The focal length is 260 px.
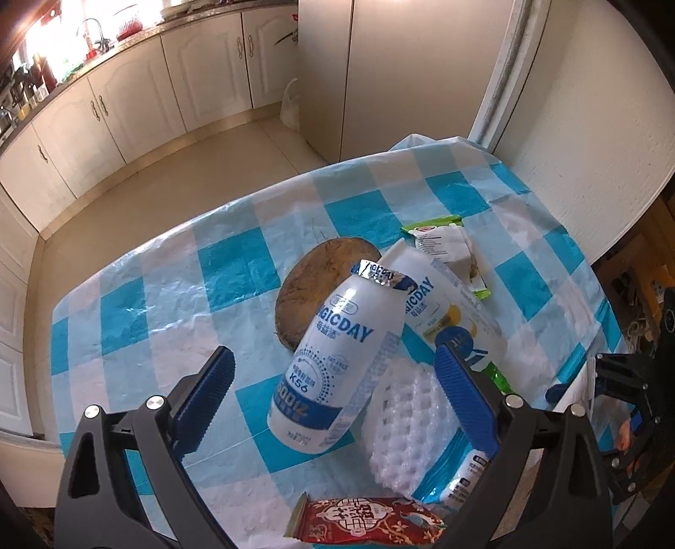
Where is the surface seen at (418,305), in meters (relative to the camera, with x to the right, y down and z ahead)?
(0.045, 0.016, 0.133)

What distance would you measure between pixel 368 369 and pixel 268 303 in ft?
0.297

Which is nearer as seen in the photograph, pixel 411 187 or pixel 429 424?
pixel 429 424

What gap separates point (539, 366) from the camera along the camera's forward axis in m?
0.150

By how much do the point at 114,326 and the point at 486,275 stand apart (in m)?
0.312

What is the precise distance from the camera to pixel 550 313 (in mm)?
173

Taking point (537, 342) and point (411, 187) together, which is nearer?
point (537, 342)

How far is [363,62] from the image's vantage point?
54.6 centimetres

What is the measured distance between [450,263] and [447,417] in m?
0.115

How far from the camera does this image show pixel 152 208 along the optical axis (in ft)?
3.219

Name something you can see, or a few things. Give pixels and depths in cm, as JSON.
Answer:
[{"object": "checked tablecloth", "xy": [168, 304], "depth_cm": 16.5}, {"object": "white bottle", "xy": [337, 359], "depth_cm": 10.2}]

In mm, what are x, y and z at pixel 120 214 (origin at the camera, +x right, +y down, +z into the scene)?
(-1094, -315, 965)

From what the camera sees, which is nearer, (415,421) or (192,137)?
(415,421)

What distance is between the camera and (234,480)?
111 millimetres

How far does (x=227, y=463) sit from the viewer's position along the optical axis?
0.381 feet

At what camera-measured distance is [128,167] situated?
3.425 ft

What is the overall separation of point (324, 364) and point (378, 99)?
72.5cm

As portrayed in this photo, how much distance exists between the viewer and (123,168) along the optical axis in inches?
40.41
